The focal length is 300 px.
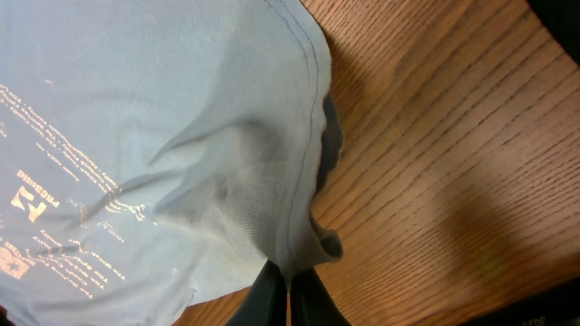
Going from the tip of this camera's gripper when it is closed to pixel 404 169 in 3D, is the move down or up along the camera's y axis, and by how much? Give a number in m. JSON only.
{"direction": "up", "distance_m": 0.029}

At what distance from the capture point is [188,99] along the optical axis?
23.1cm

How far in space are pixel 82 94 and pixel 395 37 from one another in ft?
0.84

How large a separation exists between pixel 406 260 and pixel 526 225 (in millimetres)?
86

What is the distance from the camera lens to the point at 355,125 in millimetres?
203

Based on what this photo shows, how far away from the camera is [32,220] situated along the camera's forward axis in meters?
0.36

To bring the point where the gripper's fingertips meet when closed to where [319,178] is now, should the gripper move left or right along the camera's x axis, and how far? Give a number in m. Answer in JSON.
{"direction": "right", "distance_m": 0.025}

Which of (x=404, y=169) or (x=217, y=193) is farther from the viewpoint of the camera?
(x=217, y=193)

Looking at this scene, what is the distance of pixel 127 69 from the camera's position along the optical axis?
23.1 cm

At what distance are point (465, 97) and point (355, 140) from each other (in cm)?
7.1

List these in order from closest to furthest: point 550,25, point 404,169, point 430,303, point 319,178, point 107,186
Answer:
1. point 550,25
2. point 404,169
3. point 319,178
4. point 430,303
5. point 107,186

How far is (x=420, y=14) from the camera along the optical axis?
165 mm

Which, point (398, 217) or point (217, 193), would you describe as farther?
point (217, 193)

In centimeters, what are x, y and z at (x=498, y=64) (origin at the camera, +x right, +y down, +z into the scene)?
(12.0, -5.5, 16.6)

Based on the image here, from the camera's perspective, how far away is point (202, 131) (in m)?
0.24

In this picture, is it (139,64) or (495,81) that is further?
(139,64)

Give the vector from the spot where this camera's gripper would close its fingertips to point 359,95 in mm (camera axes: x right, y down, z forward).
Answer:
(47, -79, 99)

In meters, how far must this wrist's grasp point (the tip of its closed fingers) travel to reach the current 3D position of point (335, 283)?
0.20

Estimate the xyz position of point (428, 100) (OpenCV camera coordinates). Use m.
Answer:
(0.088, -0.039, 0.183)

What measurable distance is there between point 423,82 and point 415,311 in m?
0.20

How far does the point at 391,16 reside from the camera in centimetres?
16.9

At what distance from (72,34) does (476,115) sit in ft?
0.99

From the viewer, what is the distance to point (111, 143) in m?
0.27

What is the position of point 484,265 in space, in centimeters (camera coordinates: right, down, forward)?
(15.1, 8.0, 22.3)

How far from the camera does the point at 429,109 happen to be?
186 mm

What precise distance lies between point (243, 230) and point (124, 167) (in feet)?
0.43

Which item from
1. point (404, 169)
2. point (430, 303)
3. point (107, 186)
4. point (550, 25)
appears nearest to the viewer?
point (550, 25)
